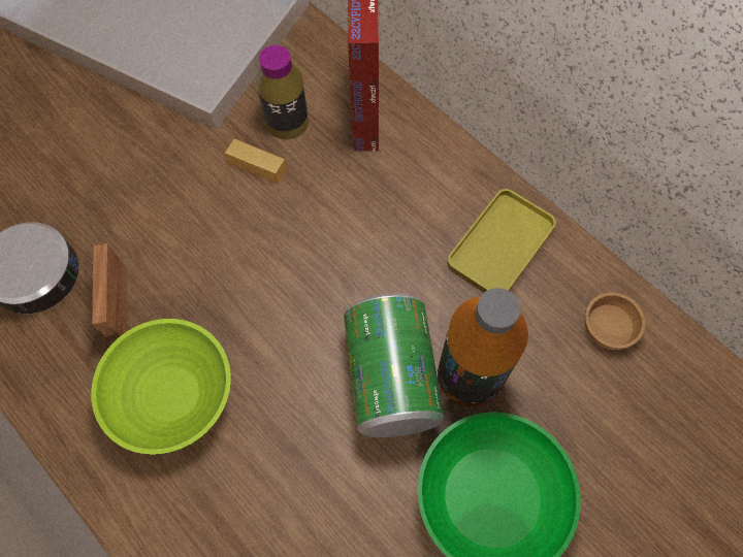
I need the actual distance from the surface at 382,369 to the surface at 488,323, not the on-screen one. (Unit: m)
0.12

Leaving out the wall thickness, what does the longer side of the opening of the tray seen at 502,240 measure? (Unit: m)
0.10

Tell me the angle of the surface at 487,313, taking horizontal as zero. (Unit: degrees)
0

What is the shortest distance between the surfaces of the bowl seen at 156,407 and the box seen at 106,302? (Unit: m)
0.01

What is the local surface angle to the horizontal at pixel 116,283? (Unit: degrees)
90

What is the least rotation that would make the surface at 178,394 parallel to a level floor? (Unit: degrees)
0

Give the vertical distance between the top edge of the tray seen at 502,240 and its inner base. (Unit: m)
0.01

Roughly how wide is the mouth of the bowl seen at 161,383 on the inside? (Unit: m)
0.11

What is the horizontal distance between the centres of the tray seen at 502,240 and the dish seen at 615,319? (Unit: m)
0.13

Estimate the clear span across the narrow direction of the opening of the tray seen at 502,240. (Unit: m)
0.06

